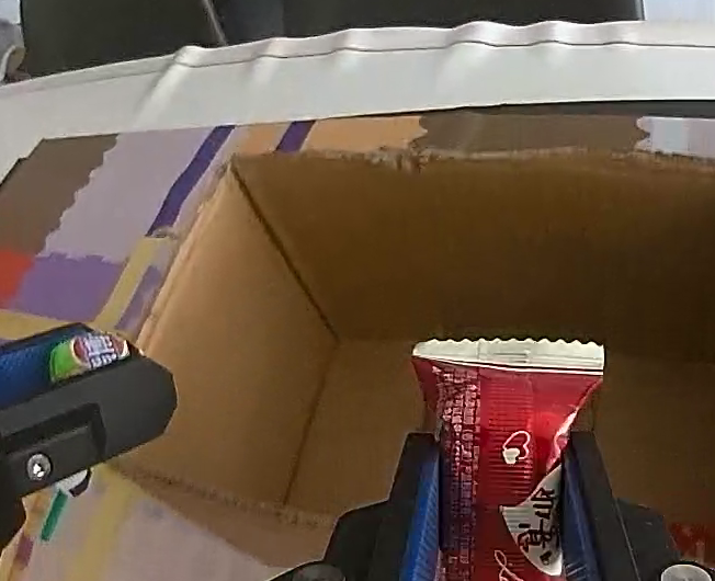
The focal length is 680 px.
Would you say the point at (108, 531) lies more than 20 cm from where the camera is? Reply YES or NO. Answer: YES
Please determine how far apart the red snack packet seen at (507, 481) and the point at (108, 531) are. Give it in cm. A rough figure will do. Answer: 35 cm
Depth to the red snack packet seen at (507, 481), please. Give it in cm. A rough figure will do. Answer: 11 cm
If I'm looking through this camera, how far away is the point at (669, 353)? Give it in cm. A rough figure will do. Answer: 32 cm
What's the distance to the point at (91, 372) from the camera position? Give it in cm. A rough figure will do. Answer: 13 cm
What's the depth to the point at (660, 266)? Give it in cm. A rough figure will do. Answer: 26 cm
